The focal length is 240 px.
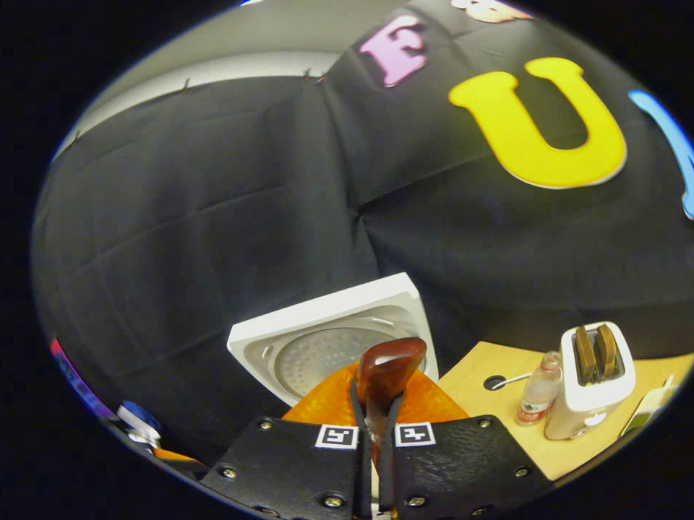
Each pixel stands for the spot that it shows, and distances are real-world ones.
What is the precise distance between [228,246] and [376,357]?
0.771m

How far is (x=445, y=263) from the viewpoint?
52.3cm

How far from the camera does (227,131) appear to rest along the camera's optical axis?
0.654 metres

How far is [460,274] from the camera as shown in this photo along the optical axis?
0.502 meters

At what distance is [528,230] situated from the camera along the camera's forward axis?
0.350 metres

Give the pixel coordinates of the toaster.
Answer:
[593,376]

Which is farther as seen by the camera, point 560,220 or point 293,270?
point 293,270

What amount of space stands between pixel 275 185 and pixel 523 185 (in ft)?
2.514

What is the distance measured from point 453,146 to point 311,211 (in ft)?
1.679

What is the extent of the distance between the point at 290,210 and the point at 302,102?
0.487m

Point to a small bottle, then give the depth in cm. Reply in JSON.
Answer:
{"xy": [538, 391], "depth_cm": 18.2}

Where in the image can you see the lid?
[335, 339]

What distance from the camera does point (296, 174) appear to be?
78.1cm

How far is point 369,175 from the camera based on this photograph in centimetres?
59.7

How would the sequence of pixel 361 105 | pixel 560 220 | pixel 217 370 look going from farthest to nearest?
1. pixel 217 370
2. pixel 361 105
3. pixel 560 220

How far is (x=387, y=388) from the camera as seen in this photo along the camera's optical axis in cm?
8.3

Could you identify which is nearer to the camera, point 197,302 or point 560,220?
point 560,220

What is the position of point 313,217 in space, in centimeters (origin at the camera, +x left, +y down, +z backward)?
(11.7, -16.7, -77.8)

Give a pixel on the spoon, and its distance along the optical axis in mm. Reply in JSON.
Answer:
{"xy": [386, 365], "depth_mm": 80}

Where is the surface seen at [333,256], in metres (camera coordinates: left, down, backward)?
(0.045, -0.015, -0.772)

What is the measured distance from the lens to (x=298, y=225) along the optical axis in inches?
32.73
